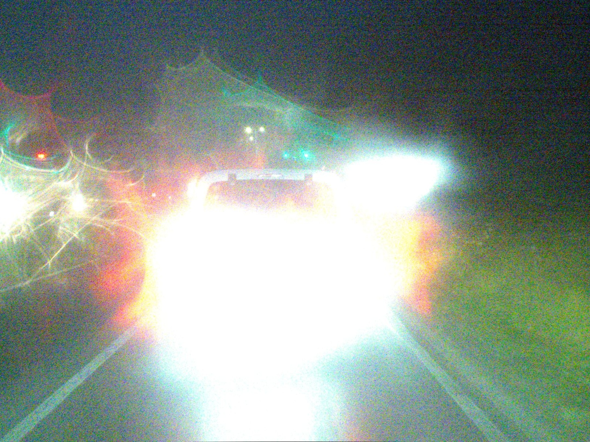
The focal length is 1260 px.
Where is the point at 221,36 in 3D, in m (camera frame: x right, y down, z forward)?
(-0.65, -1.62, 11.14)

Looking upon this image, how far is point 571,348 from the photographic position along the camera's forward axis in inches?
446

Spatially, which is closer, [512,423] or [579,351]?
[512,423]

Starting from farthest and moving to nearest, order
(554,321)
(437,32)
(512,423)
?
(437,32)
(554,321)
(512,423)

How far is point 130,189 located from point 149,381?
1.67m

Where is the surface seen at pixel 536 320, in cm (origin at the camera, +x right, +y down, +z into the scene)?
(247, 101, 1292)

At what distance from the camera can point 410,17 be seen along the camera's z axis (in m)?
40.5

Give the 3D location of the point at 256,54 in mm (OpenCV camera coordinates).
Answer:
(-341, -1466, 11200)

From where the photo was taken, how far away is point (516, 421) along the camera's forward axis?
8.34 meters

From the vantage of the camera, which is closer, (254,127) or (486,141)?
(254,127)

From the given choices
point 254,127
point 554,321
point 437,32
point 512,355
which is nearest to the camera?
point 512,355

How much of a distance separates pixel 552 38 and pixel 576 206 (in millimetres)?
19182

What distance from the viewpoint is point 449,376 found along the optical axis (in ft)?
34.9

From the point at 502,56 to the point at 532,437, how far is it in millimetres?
33445

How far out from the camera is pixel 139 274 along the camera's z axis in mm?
11134

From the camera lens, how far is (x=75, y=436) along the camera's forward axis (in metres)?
7.97

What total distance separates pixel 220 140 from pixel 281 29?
112 centimetres

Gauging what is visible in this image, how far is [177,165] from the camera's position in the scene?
37.0ft

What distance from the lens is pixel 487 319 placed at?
1361 centimetres

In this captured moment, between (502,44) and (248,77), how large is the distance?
99.2ft

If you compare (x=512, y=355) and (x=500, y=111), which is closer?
(x=512, y=355)

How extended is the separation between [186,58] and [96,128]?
3.32ft

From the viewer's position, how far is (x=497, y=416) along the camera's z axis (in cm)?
869
